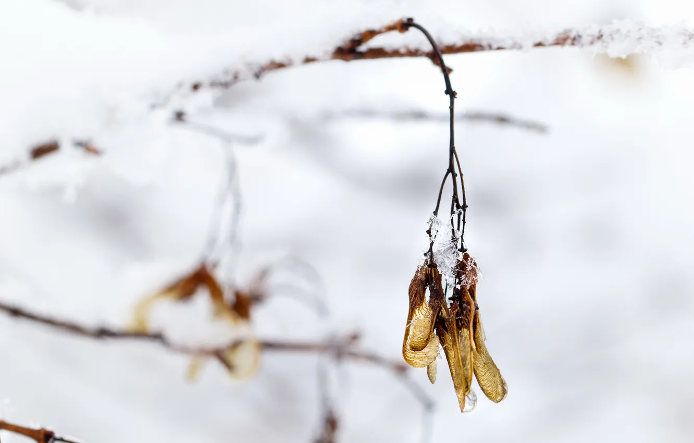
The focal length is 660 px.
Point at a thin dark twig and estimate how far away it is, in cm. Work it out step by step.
Location: (450, 148)
Opposite edges: (423, 27), (461, 248)
Span in the image = √((461 - 423)² + (248 - 27)²) = 224 px
True span ≈ 5.1 cm
Depth = focal length · true span / span in the image = 660 · 5.1 / 224 = 15.0 cm
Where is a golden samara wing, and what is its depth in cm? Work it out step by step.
Location: (466, 333)
Opposite edges: (463, 286), (468, 386)
Span in the image = √((468 - 463)² + (386 - 286)²) = 100 px
True span ≈ 2.2 cm
Depth = focal length · true span / span in the image = 660 · 2.2 / 100 = 14.5 cm
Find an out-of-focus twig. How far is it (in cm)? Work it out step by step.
Location: (436, 117)
Opposite edges: (323, 113), (546, 125)
Span in the image = √((546 - 323)² + (125 - 113)²) = 223 px
True span ≈ 7.9 cm
Depth = focal length · true span / span in the image = 660 · 7.9 / 223 = 23.4 cm
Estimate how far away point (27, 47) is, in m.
0.22
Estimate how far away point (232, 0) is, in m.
0.30
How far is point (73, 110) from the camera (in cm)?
21.6
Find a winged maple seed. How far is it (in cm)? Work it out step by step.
Location: (451, 333)
Opposite edges: (424, 262), (473, 408)
Span in the image = √((473 - 424)² + (408 - 262)²) = 154 px
True span ≈ 3.4 cm
Depth = focal length · true span / span in the image = 660 · 3.4 / 154 = 14.6 cm
